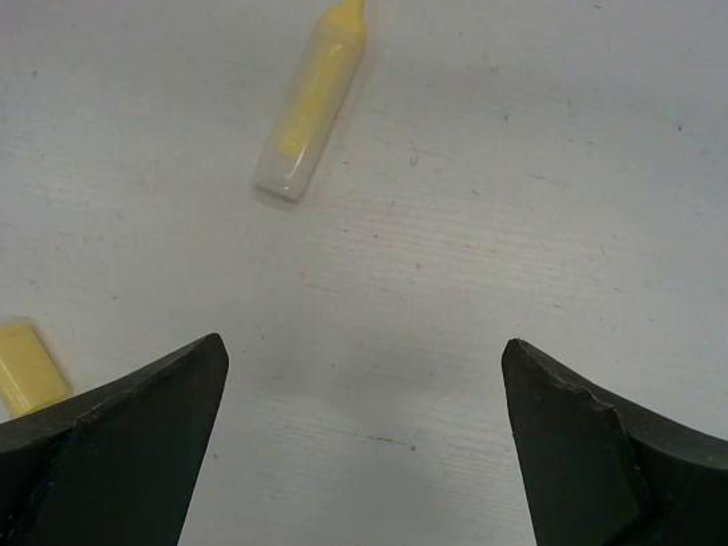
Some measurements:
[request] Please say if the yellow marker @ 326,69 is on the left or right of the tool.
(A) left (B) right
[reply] (A)
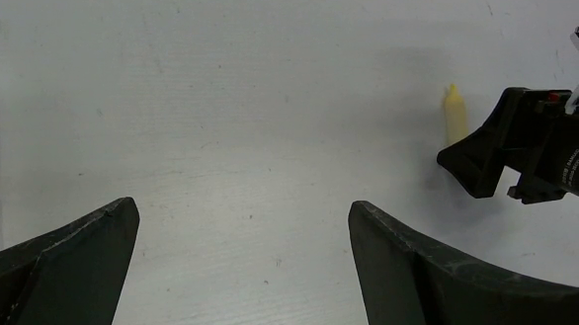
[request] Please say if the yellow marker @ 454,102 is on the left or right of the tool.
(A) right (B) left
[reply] (A)
